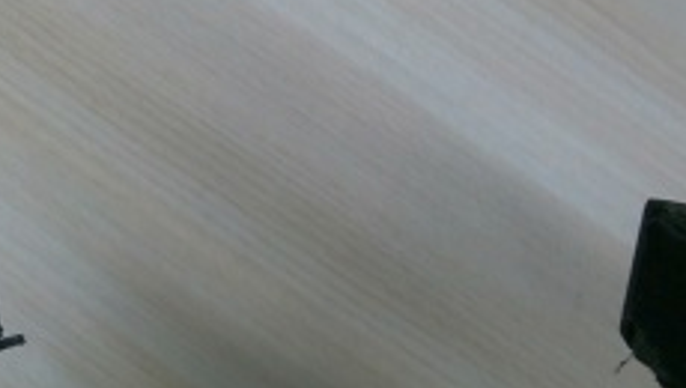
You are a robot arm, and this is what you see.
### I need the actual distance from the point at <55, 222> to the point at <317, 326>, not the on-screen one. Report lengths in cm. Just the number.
6.2

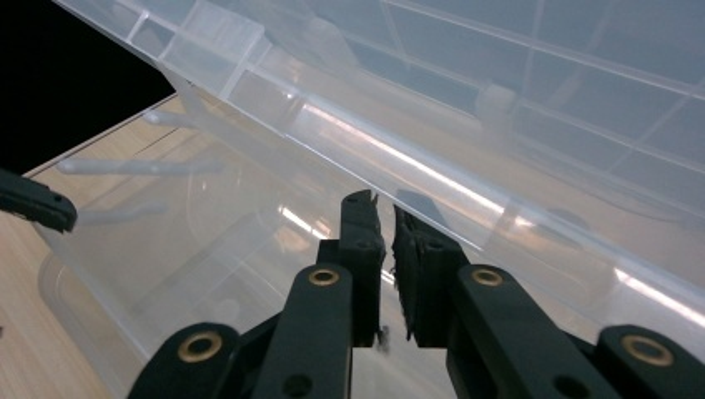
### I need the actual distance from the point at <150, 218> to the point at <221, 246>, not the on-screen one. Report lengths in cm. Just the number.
9.6

